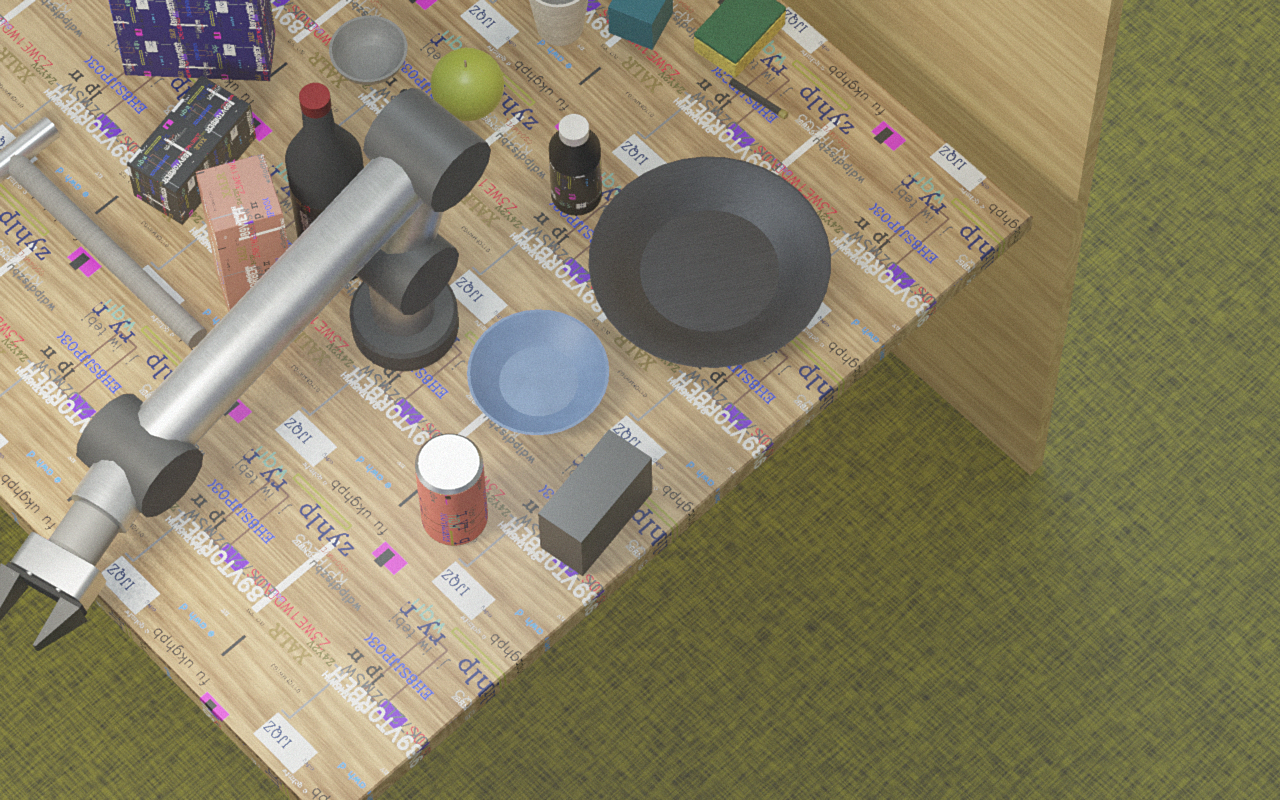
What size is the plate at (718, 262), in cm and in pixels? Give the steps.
True size ≈ 24.4 cm
Endpoints: (589, 262), (830, 262)
Size in the image = 830 − 589 = 241 px
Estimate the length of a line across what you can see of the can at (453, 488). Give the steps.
True size ≈ 6.4 cm
Endpoints: (418, 492), (485, 486)
Size in the image = √((485 − 418)² + (492 − 486)²) = 67 px
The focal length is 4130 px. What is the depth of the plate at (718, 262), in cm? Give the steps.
Depth = focal length × true size ÷ size in the image = 4130 × 24.4 ÷ 241 = 418.1 cm
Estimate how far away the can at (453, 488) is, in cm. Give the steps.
Depth = focal length × true size ÷ size in the image = 4130 × 6.4 ÷ 67 = 394.5 cm
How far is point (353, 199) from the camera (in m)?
3.924
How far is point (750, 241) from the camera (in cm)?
421.3
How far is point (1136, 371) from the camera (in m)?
4.894
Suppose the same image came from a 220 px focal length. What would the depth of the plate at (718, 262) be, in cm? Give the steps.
Depth = focal length × true size ÷ size in the image = 220 × 24.4 ÷ 241 = 22.3 cm
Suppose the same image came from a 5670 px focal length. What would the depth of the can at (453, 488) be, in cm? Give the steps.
Depth = focal length × true size ÷ size in the image = 5670 × 6.4 ÷ 67 = 541.6 cm
